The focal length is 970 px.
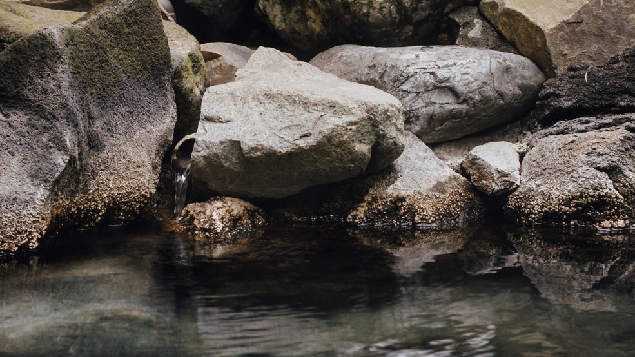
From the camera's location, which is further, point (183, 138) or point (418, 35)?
point (418, 35)

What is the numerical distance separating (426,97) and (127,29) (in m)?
2.53

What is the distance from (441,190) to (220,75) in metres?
2.03

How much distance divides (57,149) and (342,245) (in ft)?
6.14

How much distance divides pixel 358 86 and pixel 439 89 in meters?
0.86

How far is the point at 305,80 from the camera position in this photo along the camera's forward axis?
7018 millimetres

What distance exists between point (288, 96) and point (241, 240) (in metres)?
1.02

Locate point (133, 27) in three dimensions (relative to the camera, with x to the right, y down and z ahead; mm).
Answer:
(-1188, -975, 6207)

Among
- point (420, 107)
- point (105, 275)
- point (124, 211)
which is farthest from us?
point (420, 107)

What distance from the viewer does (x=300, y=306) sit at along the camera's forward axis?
4.96 meters

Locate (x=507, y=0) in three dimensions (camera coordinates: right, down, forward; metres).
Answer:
(1.68, -1.58, 8.49)

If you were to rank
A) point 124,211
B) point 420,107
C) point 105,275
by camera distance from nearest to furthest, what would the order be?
point 105,275, point 124,211, point 420,107

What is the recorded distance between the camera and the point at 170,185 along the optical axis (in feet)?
22.5

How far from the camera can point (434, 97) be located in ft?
24.9

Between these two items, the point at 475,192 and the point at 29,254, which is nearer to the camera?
the point at 29,254

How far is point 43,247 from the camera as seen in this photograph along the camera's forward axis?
19.3ft

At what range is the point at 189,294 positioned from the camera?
5.13 metres

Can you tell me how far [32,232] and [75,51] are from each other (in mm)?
1117

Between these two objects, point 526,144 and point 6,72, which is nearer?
point 6,72

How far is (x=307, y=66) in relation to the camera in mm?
7658

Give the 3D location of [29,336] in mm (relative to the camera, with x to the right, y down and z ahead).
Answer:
(-1306, 716, 4413)

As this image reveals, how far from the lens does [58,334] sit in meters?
4.46

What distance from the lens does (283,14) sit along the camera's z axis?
346 inches
